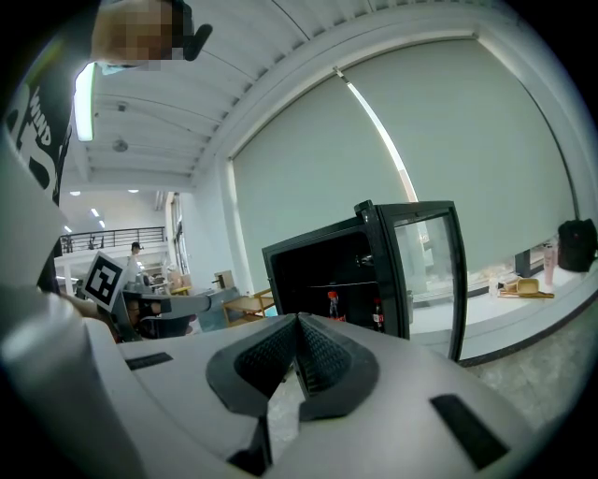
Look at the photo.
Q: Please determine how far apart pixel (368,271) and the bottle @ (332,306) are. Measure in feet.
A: 0.6
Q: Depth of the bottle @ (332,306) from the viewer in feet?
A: 1.5
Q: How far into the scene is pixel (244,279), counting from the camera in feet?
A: 5.4
